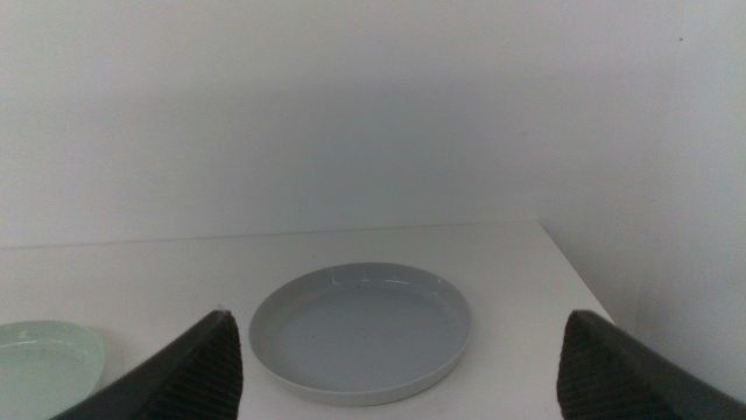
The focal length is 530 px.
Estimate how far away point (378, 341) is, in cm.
44.5
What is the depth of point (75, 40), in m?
0.578
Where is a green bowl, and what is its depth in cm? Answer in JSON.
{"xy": [42, 362], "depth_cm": 43.8}
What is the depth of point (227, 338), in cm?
10.7
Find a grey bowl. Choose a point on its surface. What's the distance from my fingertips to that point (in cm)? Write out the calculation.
Where the fingertips would meet: at (402, 349), depth ≈ 11.9 cm
Grey bowl: at (363, 330), depth ≈ 45.9 cm
Ahead = object depth − fingertip depth = 45.9 − 11.9 = 34.0 cm
Right of the fingertips ≈ -1.5 cm
Down from the fingertips ≈ 7.4 cm
Distance = √(ahead² + right² + down²) = √(34.0² + (-1.5)² + 7.4²) = 34.8 cm
